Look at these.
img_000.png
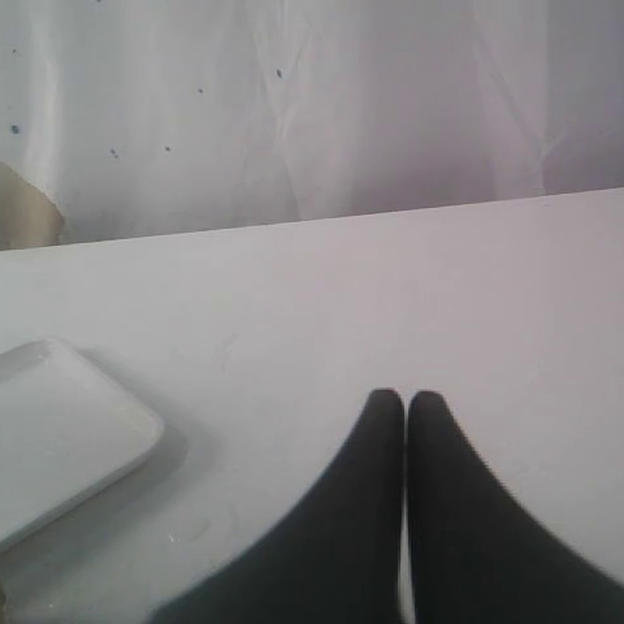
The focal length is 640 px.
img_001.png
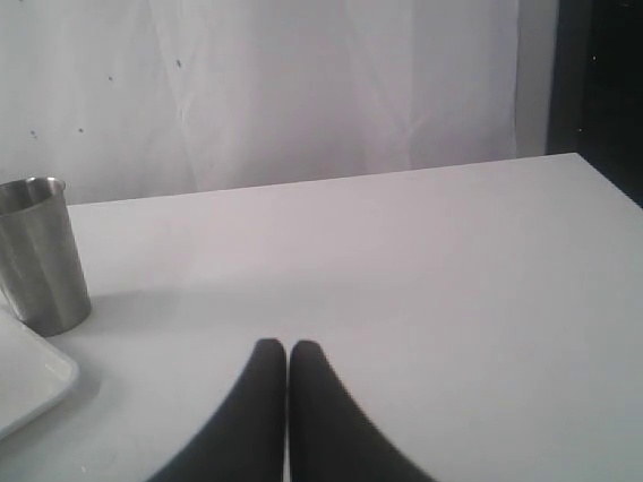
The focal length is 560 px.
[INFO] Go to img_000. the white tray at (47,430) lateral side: Left
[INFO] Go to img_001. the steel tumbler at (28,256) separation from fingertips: 40 cm
